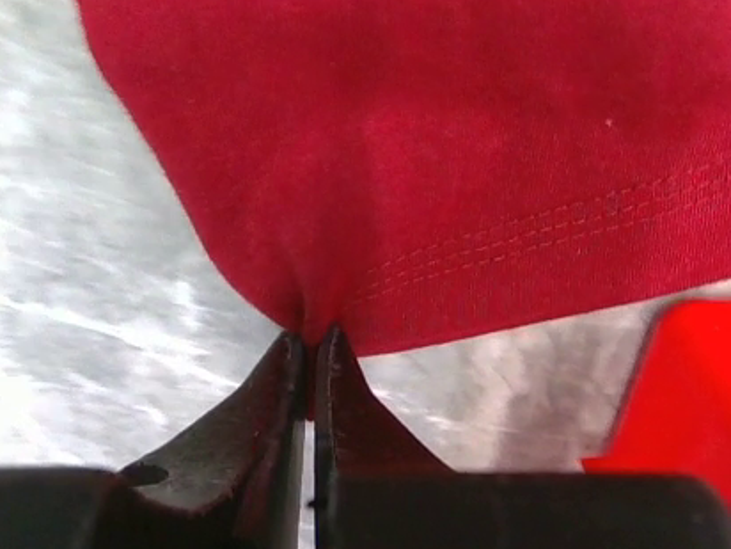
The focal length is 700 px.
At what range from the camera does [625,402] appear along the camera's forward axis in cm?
17.5

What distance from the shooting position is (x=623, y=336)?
0.162 meters

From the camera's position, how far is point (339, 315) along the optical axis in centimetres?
14.9

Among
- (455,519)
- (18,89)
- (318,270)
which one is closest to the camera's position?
(455,519)

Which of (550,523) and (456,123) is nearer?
(550,523)

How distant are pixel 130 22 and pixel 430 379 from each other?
0.100 metres

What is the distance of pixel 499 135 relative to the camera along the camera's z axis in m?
0.129

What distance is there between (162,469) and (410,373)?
9.4cm

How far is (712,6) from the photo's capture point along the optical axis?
11.7 centimetres

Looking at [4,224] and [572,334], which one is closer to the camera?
[4,224]

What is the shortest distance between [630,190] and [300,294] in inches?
2.71

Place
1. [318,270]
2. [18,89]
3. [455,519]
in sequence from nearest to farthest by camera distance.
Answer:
[455,519] < [18,89] < [318,270]

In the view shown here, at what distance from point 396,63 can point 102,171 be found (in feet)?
0.187

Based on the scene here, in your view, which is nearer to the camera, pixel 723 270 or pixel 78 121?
pixel 78 121

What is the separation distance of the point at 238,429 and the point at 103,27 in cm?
6.9

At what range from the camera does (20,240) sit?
5.23 inches

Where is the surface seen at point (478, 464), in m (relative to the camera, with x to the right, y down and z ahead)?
(0.029, 0.049, 0.184)

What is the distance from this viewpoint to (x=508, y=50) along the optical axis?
0.119m

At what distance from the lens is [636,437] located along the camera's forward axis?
0.164 meters

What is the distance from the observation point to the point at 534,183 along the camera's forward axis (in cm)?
13.6

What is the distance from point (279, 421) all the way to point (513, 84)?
0.234ft

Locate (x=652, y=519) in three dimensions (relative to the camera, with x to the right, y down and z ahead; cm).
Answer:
(1.3, 1.1, 3.3)

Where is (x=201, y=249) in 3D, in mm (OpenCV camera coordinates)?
(-33, -5, 138)
